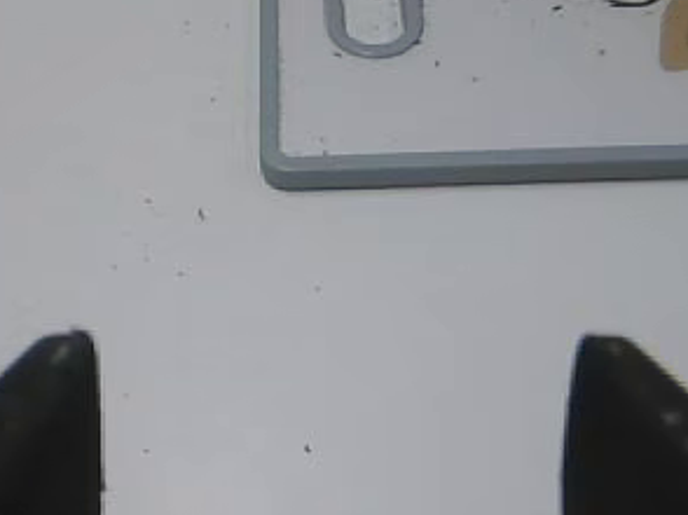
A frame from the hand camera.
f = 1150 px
- the surface at column 679, row 399 depth value: 10.7 centimeters
- the surface at column 534, row 188 depth estimate: 41.9 centimeters
- depth reading for the surface at column 274, row 321: 38.8 centimeters
- the surface at column 640, row 324 distance from lens: 39.0 centimeters
